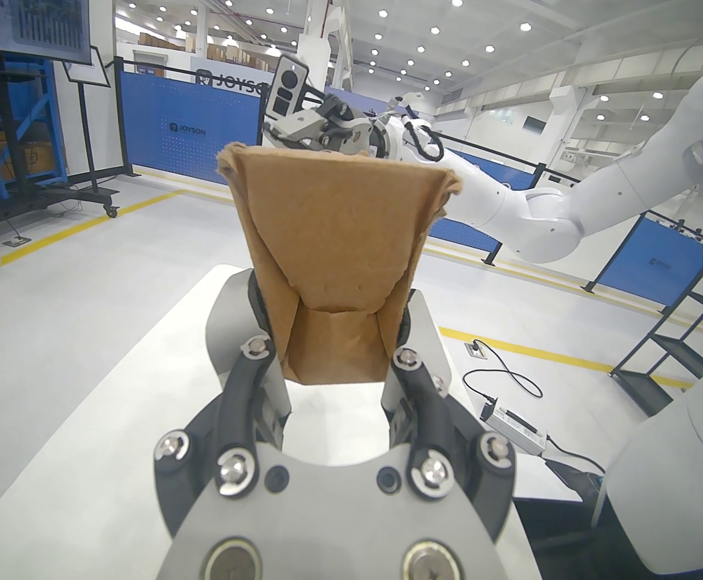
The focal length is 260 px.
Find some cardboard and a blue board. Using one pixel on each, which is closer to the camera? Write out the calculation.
Cardboard: at (335, 230), depth ≈ 8.8 cm
Blue board: at (179, 126), depth ≈ 264.6 cm
Comparison: 8.8 < 264.6
Closer: cardboard
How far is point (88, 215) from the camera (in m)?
1.909
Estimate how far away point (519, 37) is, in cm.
382.4
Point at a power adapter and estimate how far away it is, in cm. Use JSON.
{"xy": [528, 438], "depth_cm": 108.4}
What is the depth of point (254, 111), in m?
2.544
